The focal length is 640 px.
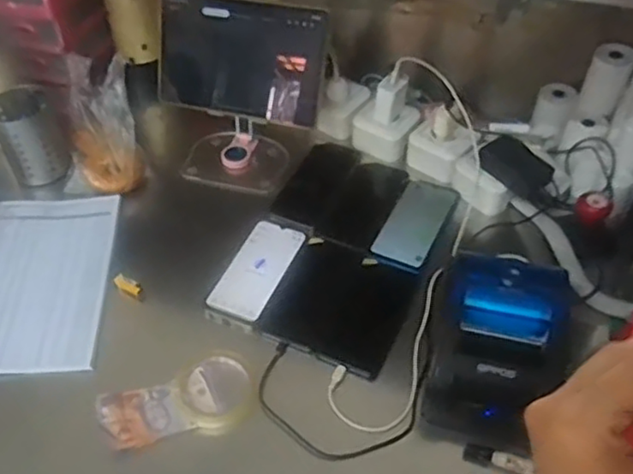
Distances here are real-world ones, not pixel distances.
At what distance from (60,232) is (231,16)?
0.39 meters

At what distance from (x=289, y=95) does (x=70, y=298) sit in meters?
0.43

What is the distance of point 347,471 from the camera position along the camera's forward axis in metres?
0.67

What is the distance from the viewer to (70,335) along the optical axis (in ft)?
2.52

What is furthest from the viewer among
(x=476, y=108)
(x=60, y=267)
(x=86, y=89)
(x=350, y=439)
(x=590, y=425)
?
(x=476, y=108)

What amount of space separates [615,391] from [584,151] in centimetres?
66.6

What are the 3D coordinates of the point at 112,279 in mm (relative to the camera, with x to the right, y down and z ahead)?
(-276, 57, 830)

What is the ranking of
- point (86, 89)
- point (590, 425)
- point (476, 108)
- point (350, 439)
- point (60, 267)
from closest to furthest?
point (590, 425), point (350, 439), point (60, 267), point (86, 89), point (476, 108)

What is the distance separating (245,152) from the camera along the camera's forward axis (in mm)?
1002

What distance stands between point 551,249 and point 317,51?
405 millimetres

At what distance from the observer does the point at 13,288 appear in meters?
0.81

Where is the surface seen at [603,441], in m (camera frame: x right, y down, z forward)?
(0.121, 0.088, 0.292)

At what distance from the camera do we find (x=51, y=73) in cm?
99.8

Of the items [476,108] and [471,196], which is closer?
[471,196]

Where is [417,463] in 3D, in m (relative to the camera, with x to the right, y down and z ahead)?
(0.100, 0.234, 0.680)

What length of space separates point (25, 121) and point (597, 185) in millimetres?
787

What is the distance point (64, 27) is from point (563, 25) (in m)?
0.72

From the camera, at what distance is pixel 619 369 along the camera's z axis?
30.6cm

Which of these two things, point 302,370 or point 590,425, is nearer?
point 590,425

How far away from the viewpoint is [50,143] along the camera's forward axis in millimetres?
926

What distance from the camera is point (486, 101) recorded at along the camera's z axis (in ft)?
3.41

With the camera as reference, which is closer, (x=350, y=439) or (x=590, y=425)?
(x=590, y=425)

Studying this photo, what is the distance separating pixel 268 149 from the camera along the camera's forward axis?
3.313 feet
